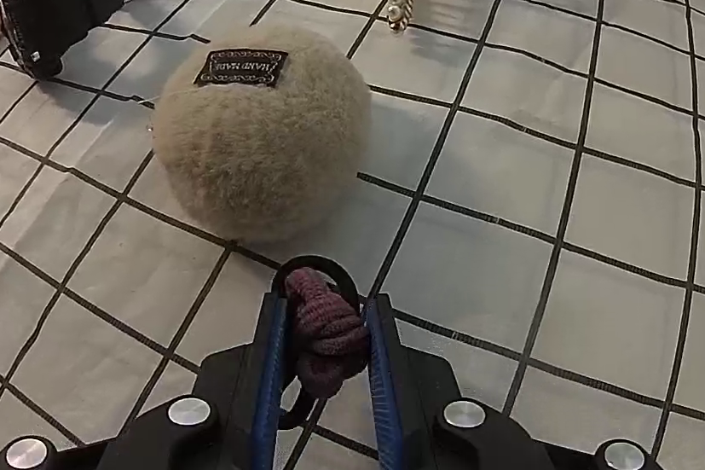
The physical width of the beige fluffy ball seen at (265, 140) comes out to 65 millimeters.
